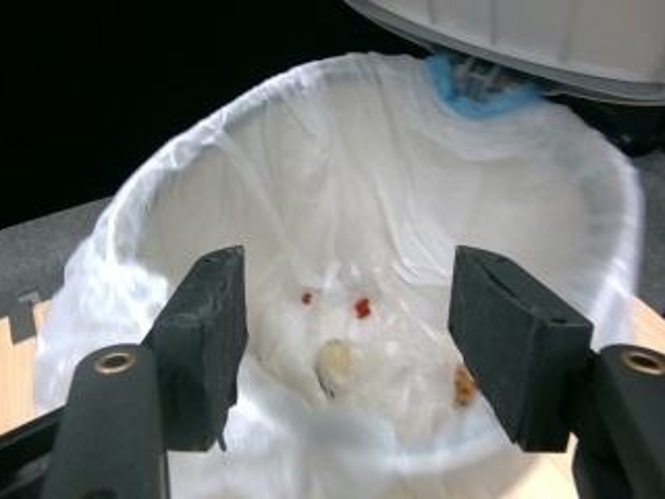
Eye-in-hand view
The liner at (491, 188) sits 25.9 cm from the camera.
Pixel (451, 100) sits 24.1 cm from the camera.
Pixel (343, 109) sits 26.9 cm from the camera.
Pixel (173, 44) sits 88.2 cm from the camera.
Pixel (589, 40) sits 18.5 cm from the camera.
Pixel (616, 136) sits 155.6 cm from the camera.
